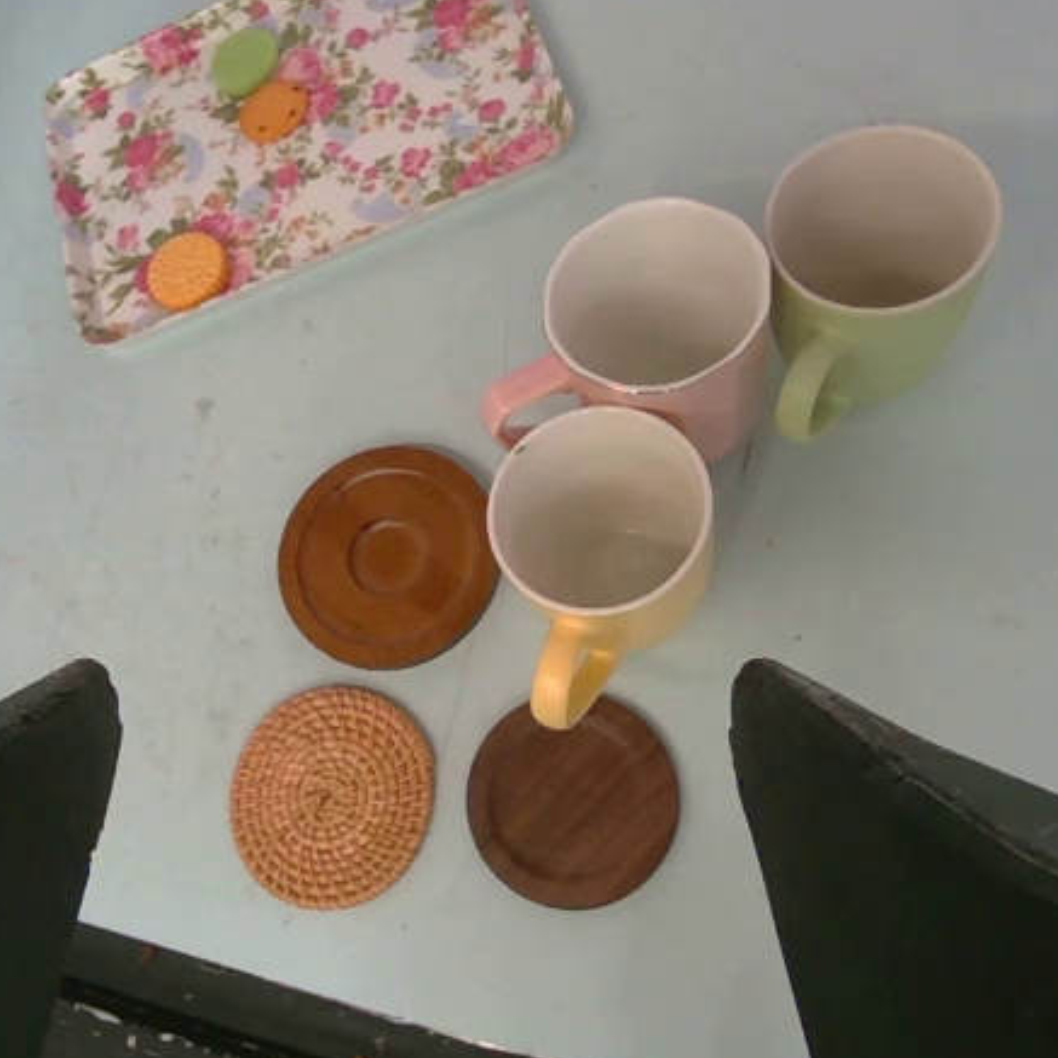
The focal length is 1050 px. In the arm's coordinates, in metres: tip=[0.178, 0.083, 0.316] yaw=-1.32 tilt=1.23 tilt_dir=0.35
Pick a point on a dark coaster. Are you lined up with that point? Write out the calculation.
Dark coaster: pixel (575, 788)
Spot straight below the gripper: (639, 830)
Error right in the picture ≈ -0.025 m
Error up in the picture ≈ 0.019 m
Picture right, in the arm's axes = (cos(yaw), sin(yaw)) = (cos(-1.32), sin(-1.32)) = (0.248, -0.969)
Picture up, in the arm's axes = (-sin(yaw), cos(yaw)) = (0.969, 0.248)
Move = error right × picture right + error up × picture up = -0.025 × (0.248, -0.969) + 0.019 × (0.969, 0.248) = (0.012, 0.029) m
Target = tip + move = (0.178, 0.083) + (0.012, 0.029) = (0.190, 0.112) m
Length of the move = √(0.012² + 0.029²) = 0.031 m
Lined up (within 0.02 m)? 0.031 ≥ 0.02, so no
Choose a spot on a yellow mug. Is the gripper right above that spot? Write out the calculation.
Yellow mug: pixel (604, 490)
Spot straight below the gripper: (639, 830)
Error right in the picture ≈ 0.001 m
Error up in the picture ≈ 0.131 m
Picture right, in the arm's axes = (cos(yaw), sin(yaw)) = (cos(-1.32), sin(-1.32)) = (0.248, -0.969)
Picture up, in the arm's axes = (-sin(yaw), cos(yaw)) = (0.969, 0.248)
Move = error right × picture right + error up × picture up = 0.001 × (0.248, -0.969) + 0.131 × (0.969, 0.248) = (0.127, 0.032) m
Target = tip + move = (0.178, 0.083) + (0.127, 0.032) = (0.305, 0.115) m
Length of the move = √(0.127² + 0.032²) = 0.131 m
Lined up (within 0.02 m)? 0.131 ≥ 0.02, so no
